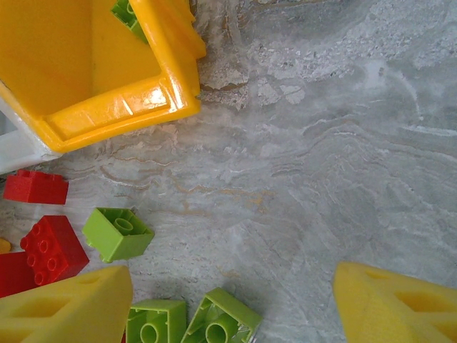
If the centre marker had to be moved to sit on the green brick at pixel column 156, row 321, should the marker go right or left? left
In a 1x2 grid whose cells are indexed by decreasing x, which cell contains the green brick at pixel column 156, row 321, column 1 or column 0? column 1
